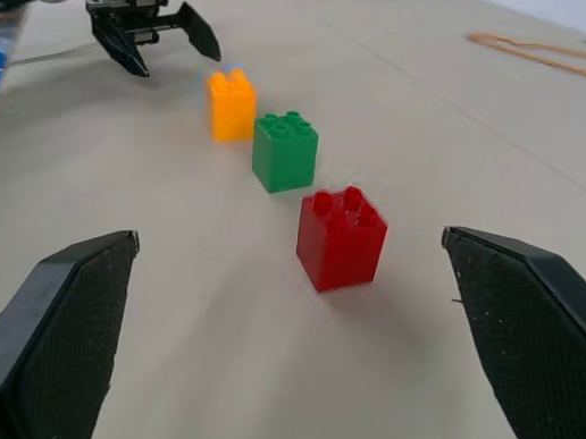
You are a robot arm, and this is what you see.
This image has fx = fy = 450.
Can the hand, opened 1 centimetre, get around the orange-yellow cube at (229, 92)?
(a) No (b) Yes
a

